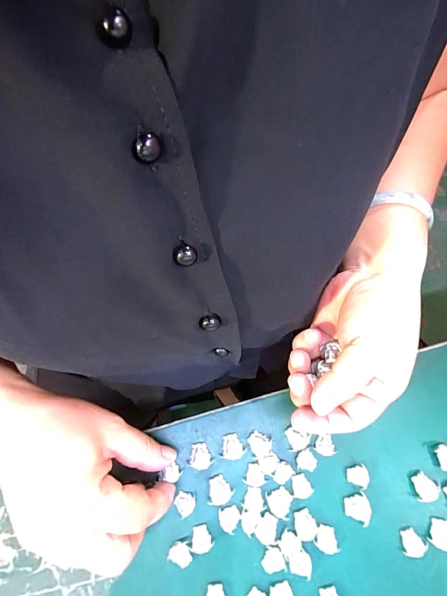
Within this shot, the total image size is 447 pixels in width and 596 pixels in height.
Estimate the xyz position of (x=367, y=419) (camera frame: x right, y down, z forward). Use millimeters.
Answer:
(94, 79, 196)

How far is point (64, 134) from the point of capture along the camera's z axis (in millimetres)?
109

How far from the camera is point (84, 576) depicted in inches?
8.05

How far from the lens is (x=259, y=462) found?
22.3 cm

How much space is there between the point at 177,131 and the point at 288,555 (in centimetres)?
26.3

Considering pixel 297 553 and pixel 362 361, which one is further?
pixel 297 553

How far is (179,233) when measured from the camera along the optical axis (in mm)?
133

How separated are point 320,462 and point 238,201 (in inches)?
7.83

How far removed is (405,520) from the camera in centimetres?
21.6

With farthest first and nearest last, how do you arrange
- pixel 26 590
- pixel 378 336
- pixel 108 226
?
pixel 26 590 > pixel 378 336 > pixel 108 226

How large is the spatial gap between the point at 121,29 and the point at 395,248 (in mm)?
195

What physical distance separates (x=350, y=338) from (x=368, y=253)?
0.223ft

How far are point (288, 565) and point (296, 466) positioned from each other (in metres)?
0.058

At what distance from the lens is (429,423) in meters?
0.238

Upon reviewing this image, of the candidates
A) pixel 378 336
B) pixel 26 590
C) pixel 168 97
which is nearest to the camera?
pixel 168 97

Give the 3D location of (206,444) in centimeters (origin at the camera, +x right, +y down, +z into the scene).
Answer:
(-1.3, 11.1, 22.8)

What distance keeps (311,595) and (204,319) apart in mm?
200

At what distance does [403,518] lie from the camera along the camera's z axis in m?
0.217

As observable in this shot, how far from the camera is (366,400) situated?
195 mm

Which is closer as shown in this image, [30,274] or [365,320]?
[30,274]

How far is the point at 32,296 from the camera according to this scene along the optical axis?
0.139 meters

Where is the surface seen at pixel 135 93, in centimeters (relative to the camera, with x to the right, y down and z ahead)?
(-3.1, -7.3, 10.2)

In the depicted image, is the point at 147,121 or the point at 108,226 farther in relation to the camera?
the point at 108,226
